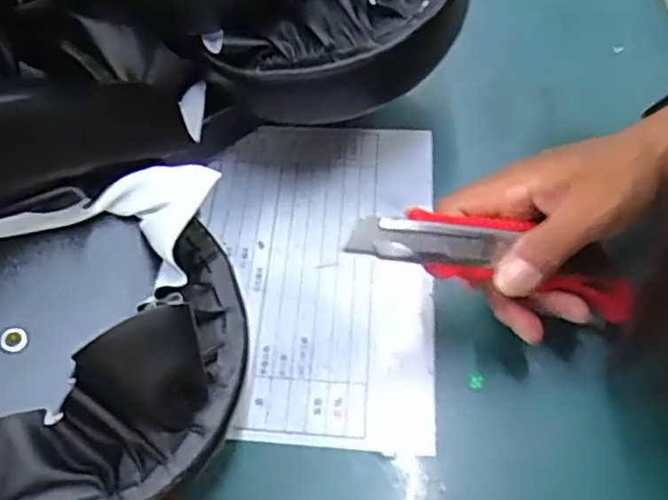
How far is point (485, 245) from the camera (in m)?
0.325
